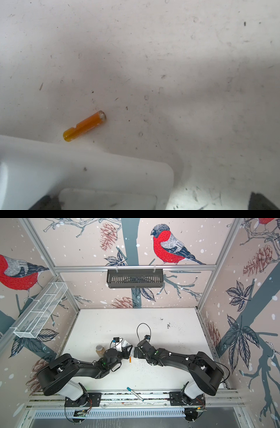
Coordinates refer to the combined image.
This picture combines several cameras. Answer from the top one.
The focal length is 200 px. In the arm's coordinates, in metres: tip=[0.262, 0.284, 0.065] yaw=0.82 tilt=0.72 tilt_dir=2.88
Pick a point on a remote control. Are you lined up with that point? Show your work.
Remote control: at (86, 171)
Going straight down, the gripper lands at: (180, 175)
Error right in the image ≈ -0.034 m
Error up in the image ≈ 0.012 m
Image right, in the arm's axes = (cos(yaw), sin(yaw)) = (cos(0.82), sin(0.82)) = (0.682, 0.731)
Image up, in the arm's axes = (-sin(yaw), cos(yaw)) = (-0.731, 0.682)
Move = error right × image right + error up × image up = -0.034 × (0.682, 0.731) + 0.012 × (-0.731, 0.682) = (-0.032, -0.017) m
Target = tip + move = (0.262, 0.284) + (-0.032, -0.017) = (0.230, 0.267) m
Length of the move = √((-0.032)² + (-0.017)²) = 0.036 m
Lined up (within 0.02 m)? 0.036 ≥ 0.02, so no
